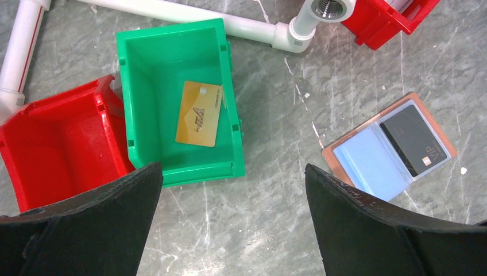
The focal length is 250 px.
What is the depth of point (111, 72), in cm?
34.8
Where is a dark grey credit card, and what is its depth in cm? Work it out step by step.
Location: (414, 143)
Opposite edges: (396, 114), (431, 167)
Size in the image = √((431 − 396)² + (167 − 114)²) = 64 px
Physical size ≈ 8.5 cm
Depth = focal length × physical size / size in the image = 250 × 8.5 / 64 = 33.2 cm
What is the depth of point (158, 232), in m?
0.34
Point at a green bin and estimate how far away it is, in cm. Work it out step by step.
Location: (171, 54)
Opposite edges: (169, 26), (190, 182)
Size in the image = √((190 − 169)² + (182 − 26)²) = 157 px
Physical size ≈ 18.2 cm
Depth = focal length × physical size / size in the image = 250 × 18.2 / 157 = 29.0 cm
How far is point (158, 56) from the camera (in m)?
0.31
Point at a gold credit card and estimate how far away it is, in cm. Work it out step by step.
Location: (201, 94)
Opposite edges: (194, 144), (204, 83)
Size in the image = √((204 − 194)² + (144 − 83)²) = 62 px
Physical size ≈ 8.5 cm
Depth = focal length × physical size / size in the image = 250 × 8.5 / 62 = 34.3 cm
